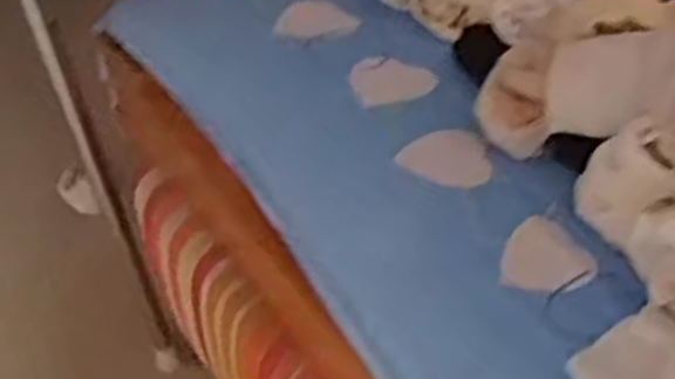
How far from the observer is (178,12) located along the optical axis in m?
0.79

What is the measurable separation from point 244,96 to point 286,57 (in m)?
0.05

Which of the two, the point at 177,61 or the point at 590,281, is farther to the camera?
the point at 177,61

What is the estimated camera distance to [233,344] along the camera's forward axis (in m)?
0.76

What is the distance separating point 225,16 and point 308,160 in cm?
19.6

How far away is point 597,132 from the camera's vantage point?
573mm

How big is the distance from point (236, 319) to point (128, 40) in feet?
0.82

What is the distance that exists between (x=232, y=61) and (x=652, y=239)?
1.169ft

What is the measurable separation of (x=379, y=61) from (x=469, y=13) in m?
0.08

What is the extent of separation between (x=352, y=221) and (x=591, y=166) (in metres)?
0.15

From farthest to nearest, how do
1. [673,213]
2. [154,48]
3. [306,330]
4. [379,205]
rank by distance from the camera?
[154,48], [306,330], [379,205], [673,213]

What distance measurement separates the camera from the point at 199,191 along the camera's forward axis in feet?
2.48

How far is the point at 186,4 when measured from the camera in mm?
797

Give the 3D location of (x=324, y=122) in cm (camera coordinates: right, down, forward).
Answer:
(-0.9, -4.8, 65.5)

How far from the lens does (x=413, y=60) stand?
0.69 meters

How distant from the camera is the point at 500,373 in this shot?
1.667ft

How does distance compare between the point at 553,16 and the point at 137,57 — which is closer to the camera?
the point at 553,16

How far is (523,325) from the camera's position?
51.9 centimetres

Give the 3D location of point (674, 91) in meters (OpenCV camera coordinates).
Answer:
(0.199, -0.058, 0.534)

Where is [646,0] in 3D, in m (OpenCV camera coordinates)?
(0.200, -0.123, 0.586)

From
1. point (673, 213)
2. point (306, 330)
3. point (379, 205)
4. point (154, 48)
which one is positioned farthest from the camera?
point (154, 48)

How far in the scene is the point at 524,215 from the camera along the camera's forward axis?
0.58 m

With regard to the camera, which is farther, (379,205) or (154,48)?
(154,48)
